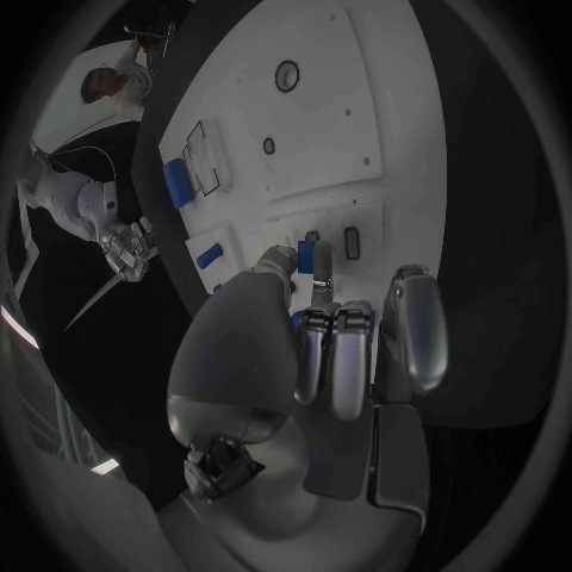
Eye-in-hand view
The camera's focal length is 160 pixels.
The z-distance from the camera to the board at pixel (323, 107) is 8.8 centimetres.
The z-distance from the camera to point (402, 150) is 8.1 centimetres.
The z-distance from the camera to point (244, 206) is 18.1 centimetres.
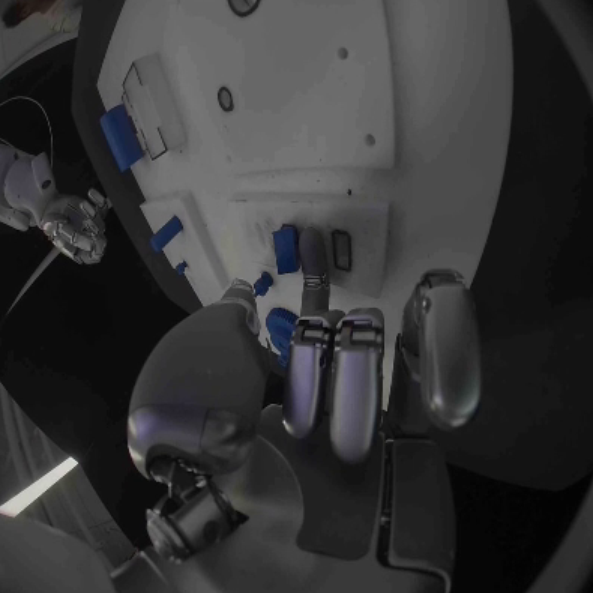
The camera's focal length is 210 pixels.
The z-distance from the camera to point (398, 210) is 9.4 centimetres.
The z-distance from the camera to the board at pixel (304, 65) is 6.6 centimetres.
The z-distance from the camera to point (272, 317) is 22.4 centimetres.
